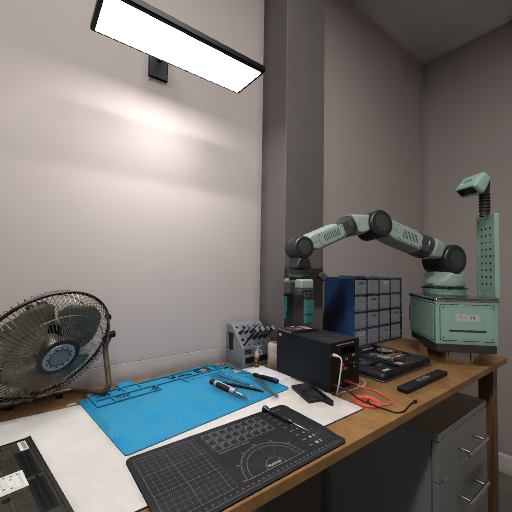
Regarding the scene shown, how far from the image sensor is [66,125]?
806 millimetres

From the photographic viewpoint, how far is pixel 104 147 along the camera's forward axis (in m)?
0.860

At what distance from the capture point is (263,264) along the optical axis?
116.9cm

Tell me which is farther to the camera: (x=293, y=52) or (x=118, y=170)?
(x=293, y=52)

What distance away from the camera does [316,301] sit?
117.0 cm

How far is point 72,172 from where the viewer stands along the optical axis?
0.811 meters

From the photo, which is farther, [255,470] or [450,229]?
[450,229]

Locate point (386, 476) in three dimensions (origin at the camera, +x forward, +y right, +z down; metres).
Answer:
(1.013, 0.436, 0.737)

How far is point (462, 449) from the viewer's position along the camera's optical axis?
0.964 m

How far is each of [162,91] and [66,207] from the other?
47.5cm

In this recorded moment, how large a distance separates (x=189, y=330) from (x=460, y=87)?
7.126ft

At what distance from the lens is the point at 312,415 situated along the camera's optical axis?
0.682 metres

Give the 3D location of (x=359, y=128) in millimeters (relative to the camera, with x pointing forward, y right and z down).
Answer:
(1617, 552, -680)

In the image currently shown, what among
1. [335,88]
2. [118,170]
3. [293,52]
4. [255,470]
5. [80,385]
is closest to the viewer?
[255,470]

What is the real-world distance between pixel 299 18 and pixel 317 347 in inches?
47.13

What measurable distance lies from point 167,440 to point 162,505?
0.541ft

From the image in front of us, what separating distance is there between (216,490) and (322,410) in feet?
1.107

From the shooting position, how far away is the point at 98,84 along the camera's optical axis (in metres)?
0.855

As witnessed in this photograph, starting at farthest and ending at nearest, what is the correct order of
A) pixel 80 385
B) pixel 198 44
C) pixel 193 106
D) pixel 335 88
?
pixel 335 88 → pixel 193 106 → pixel 80 385 → pixel 198 44

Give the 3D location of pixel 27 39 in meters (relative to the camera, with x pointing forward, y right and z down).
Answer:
(0.760, -0.572, -0.542)

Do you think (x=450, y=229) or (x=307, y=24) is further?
(x=450, y=229)

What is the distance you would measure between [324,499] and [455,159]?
1.978 meters

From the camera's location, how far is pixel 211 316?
1.053 metres
